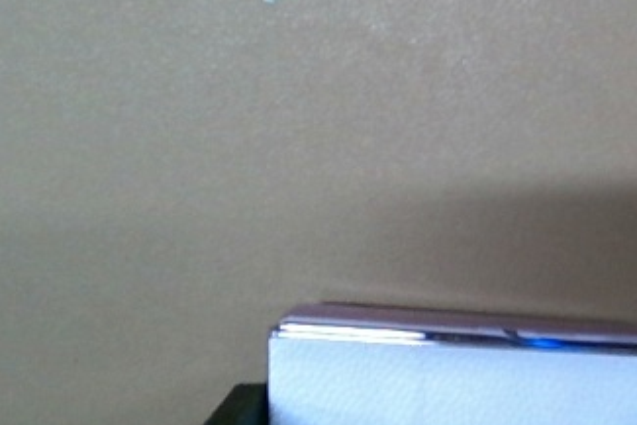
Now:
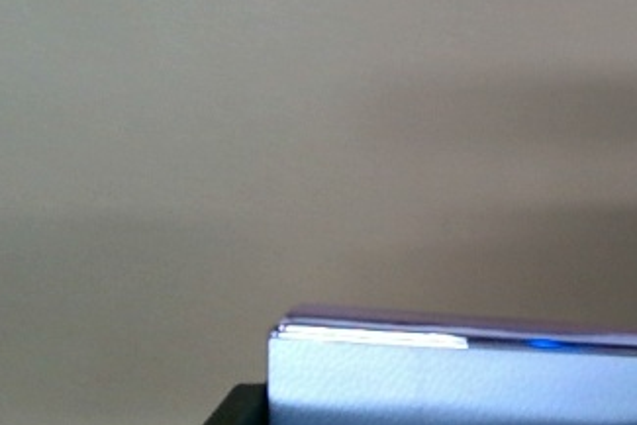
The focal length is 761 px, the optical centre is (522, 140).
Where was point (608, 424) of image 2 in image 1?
moved
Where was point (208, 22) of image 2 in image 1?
out of view
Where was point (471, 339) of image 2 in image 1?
moved
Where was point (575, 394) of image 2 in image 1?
moved
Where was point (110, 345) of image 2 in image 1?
out of view
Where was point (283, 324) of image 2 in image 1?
moved
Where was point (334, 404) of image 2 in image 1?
moved
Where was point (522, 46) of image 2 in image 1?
out of view
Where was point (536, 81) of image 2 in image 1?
out of view
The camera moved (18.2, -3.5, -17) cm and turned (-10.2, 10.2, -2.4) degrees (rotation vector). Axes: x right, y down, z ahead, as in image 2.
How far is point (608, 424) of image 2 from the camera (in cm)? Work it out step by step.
In image 1: it moved, so can't triangulate
Estimated depth ≈ 13.9 cm
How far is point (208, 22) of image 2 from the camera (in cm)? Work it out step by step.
In image 1: out of view, so can't triangulate
Estimated depth ≈ 31.3 cm
